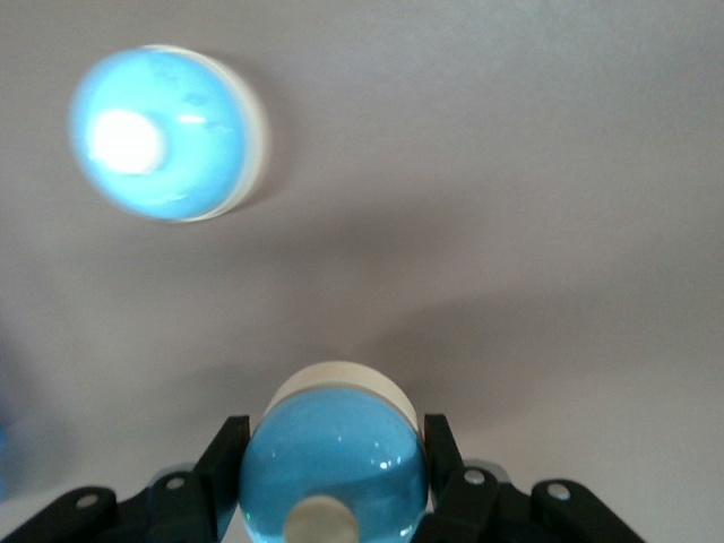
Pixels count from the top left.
Answer this for the image: the blue bell seen at (335, 471) closer to the camera than pixel (319, 371)?
Yes
Need depth of pixel (65, 415) from the camera. I need it in cm.
22.3 cm
Let me know the depth of pixel (406, 181). I need it in cm.
17.5 cm
